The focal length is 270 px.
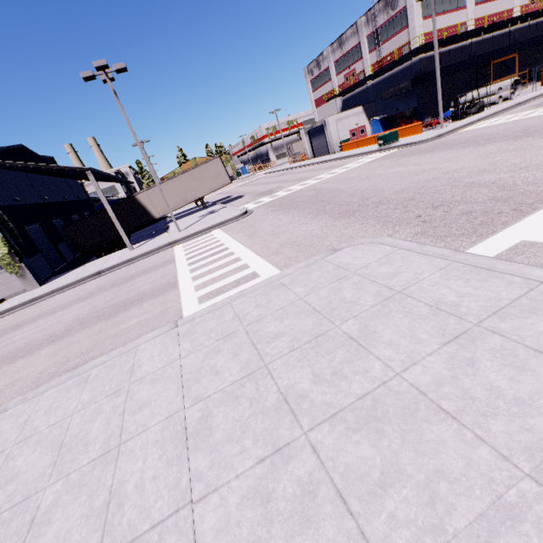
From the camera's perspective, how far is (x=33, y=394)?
5289 mm

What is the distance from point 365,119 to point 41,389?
151 feet

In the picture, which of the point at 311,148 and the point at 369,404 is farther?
the point at 311,148

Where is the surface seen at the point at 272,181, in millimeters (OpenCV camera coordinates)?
(165, -11742, 35281)

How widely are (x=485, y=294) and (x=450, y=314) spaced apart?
644 millimetres

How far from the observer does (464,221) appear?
6.71 m

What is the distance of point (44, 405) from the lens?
193 inches

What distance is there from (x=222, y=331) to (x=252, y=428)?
91.8 inches

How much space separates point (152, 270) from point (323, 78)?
5053cm

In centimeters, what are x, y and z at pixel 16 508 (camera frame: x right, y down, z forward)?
(-295, 274, 314)

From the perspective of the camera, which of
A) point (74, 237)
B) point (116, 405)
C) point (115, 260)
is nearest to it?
point (116, 405)

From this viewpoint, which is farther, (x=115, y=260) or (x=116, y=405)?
(x=115, y=260)

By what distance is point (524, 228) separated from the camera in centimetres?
555

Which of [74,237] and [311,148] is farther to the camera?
[311,148]

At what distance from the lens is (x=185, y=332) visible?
5.67 metres

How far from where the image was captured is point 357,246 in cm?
679

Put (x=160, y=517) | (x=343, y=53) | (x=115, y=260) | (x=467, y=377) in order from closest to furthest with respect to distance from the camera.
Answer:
(x=160, y=517) → (x=467, y=377) → (x=115, y=260) → (x=343, y=53)

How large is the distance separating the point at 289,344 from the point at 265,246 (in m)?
6.39

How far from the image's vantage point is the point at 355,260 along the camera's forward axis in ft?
20.0

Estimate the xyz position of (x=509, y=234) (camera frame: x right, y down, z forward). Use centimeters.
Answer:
(485, -75, 553)

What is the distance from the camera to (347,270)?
5.82 m

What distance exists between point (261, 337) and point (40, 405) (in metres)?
4.23

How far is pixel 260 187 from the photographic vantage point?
33.5 metres
